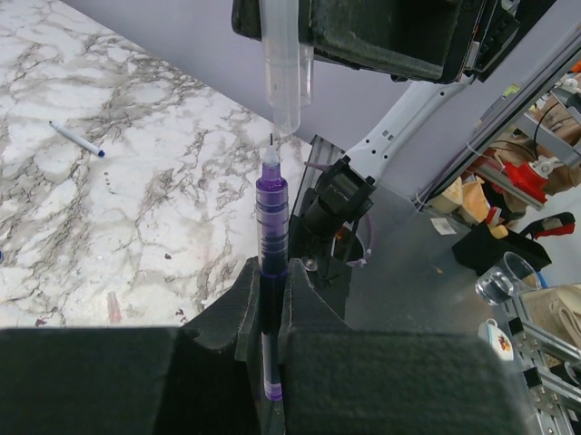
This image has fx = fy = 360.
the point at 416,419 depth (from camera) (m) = 0.029
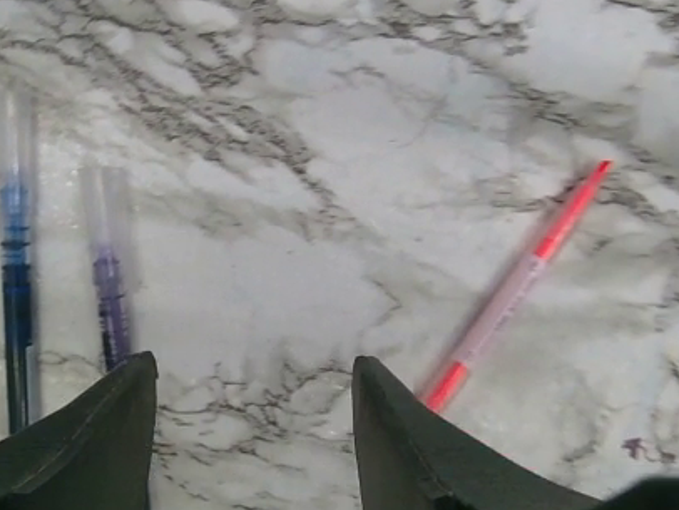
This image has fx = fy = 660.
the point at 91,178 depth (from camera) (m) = 0.219
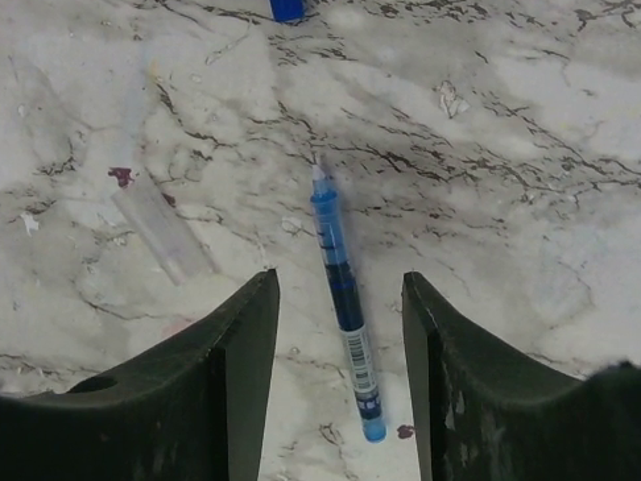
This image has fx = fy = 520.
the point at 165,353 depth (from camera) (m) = 0.091
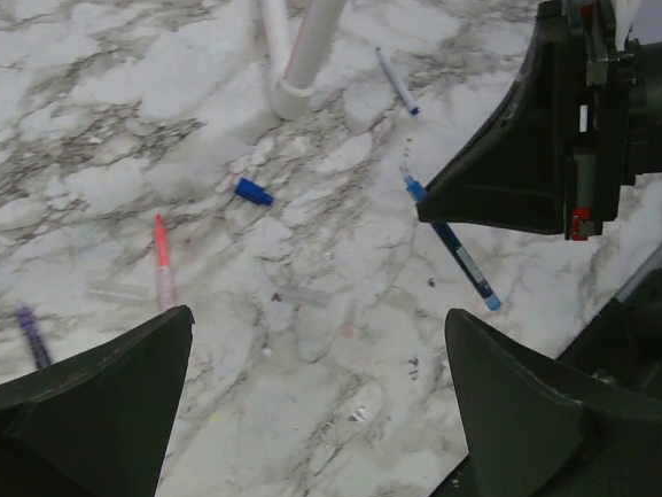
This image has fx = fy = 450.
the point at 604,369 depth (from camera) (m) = 0.462
